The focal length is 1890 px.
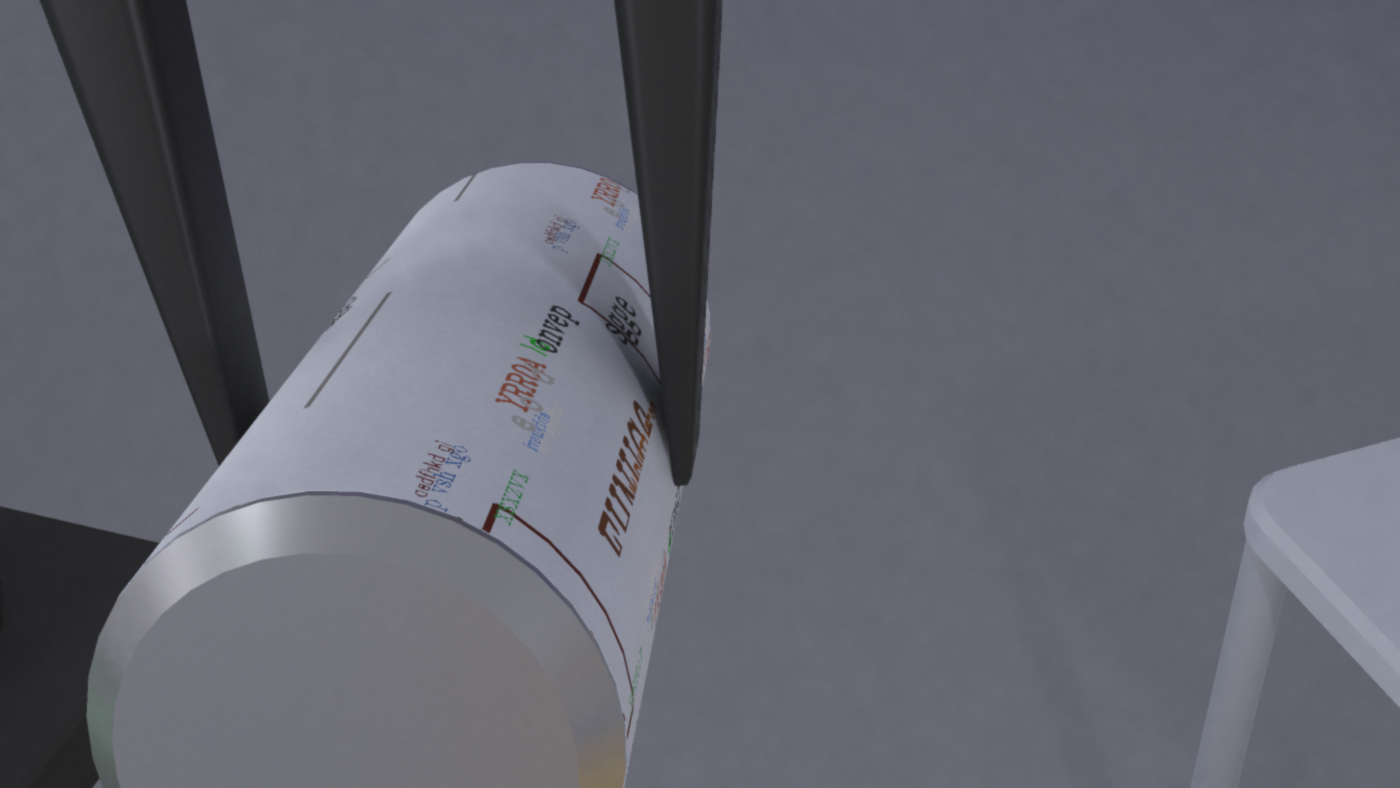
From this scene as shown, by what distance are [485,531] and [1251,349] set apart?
191.2 centimetres

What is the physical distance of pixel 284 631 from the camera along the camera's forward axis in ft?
0.57

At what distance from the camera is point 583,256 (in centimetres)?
25.4

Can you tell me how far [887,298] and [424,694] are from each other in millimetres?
1911

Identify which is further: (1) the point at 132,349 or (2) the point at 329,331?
(1) the point at 132,349

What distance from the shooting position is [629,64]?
214 mm

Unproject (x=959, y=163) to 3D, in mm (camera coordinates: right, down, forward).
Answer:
(316, -281, 2306)

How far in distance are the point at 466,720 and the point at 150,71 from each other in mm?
89

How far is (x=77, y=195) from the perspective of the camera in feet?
7.38

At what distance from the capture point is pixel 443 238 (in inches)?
10.06

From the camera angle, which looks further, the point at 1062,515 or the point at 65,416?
the point at 65,416

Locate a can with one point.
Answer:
[423, 527]

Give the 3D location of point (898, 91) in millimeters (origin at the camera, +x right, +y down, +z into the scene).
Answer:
(258, -393, 2457)

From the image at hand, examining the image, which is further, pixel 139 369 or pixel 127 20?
pixel 139 369

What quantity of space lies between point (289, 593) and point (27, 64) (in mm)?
2543

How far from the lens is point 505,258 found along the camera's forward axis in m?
0.24

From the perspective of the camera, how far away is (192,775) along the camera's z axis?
18.2 centimetres

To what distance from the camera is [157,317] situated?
2042mm
